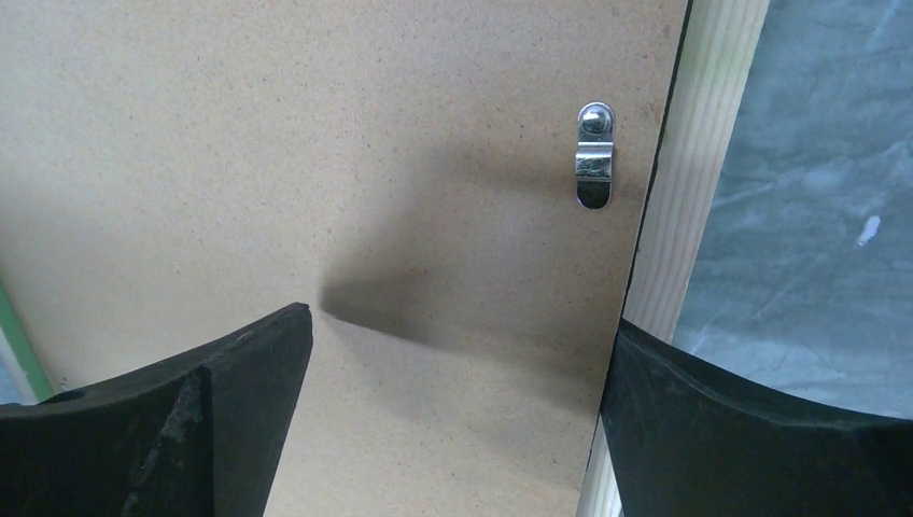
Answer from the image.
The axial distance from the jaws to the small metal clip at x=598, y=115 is 10 mm.
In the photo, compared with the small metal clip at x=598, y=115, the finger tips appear lower.
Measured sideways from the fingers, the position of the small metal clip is 36 mm to the right.
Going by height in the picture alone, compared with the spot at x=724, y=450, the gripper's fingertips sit higher.
